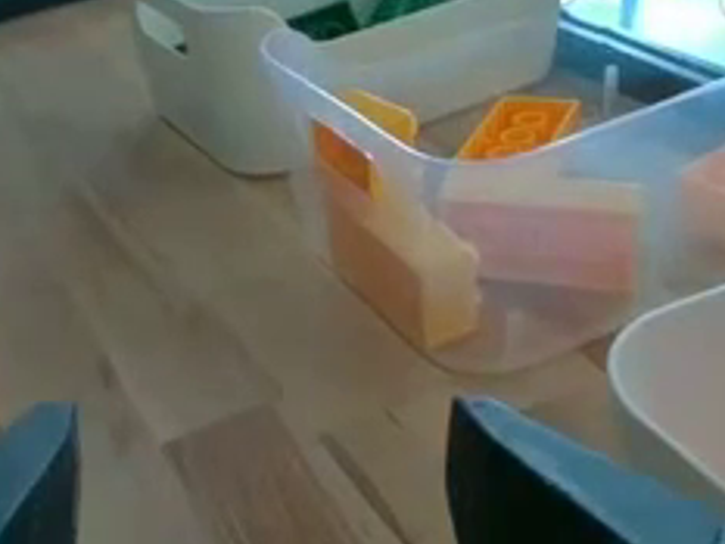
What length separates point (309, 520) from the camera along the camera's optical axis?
28.7 centimetres

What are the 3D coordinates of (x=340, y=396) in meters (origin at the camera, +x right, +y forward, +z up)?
(-0.008, 0.330, -0.040)

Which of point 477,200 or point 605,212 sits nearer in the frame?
point 477,200

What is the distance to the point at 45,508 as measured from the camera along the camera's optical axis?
0.081m

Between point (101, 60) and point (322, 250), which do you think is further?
point (101, 60)

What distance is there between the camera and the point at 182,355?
349 mm

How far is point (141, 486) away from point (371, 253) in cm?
11.2

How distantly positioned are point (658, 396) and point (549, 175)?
8.8 centimetres

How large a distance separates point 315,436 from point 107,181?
20.3cm

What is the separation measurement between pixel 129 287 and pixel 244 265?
0.151 feet

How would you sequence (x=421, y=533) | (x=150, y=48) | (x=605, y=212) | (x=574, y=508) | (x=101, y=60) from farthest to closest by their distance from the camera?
(x=101, y=60) > (x=150, y=48) > (x=605, y=212) > (x=421, y=533) > (x=574, y=508)

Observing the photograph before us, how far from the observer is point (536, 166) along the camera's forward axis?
291 mm

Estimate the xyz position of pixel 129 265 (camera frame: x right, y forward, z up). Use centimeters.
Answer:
(-9.5, 39.8, 0.3)

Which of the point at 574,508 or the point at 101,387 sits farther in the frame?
the point at 101,387

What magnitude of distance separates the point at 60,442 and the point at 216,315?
0.280 m

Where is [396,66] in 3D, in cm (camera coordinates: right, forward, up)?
(1.3, 46.6, 9.3)

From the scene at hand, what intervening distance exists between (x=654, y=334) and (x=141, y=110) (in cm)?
36.8

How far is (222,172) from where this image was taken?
0.461m

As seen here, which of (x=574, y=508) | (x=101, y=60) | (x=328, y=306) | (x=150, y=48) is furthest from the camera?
(x=101, y=60)

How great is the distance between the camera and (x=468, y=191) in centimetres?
28.8

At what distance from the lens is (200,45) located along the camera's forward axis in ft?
1.419

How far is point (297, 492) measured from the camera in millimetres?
296

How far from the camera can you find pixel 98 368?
0.343m
